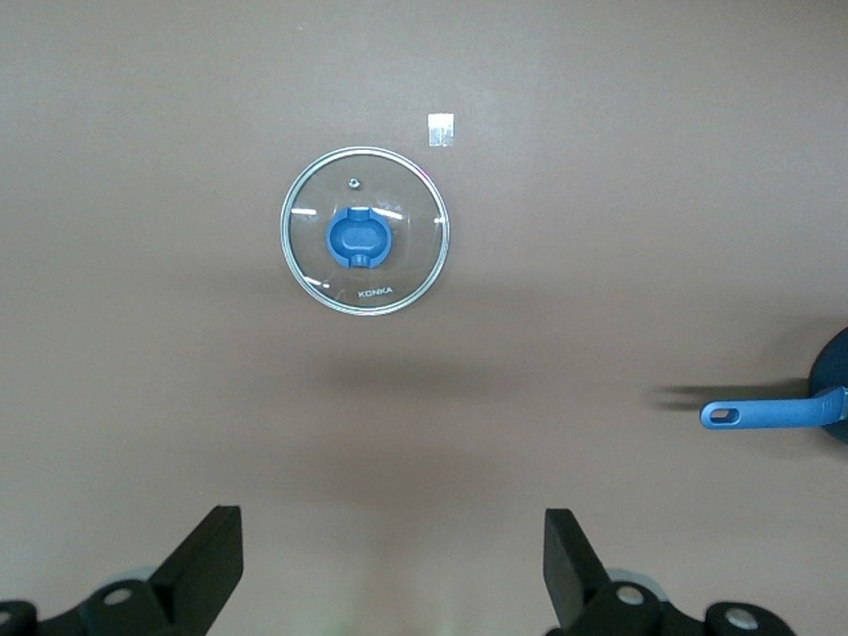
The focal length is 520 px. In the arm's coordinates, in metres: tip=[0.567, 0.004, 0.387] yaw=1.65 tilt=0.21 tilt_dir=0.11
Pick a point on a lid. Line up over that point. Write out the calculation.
Lid: pixel (365, 231)
Where the gripper would land: (414, 275)
Gap right in the image ≈ -0.044 m
Gap up in the image ≈ 0.053 m
Image right, in the arm's axes = (cos(yaw), sin(yaw)) = (cos(1.65), sin(1.65)) = (-0.079, 0.997)
Image up, in the arm's axes = (-sin(yaw), cos(yaw)) = (-0.997, -0.079)
Move = gap right × image right + gap up × image up = -0.044 × (-0.079, 0.997) + 0.053 × (-0.997, -0.079) = (-0.049, -0.048) m
New position = tip + move = (0.567, 0.004) + (-0.049, -0.048) = (0.518, -0.044) m
Distance to move = √((-0.049)² + (-0.048)²) = 0.069 m
Already lined up (within 0.02 m)? 0.069 ≥ 0.02, so no
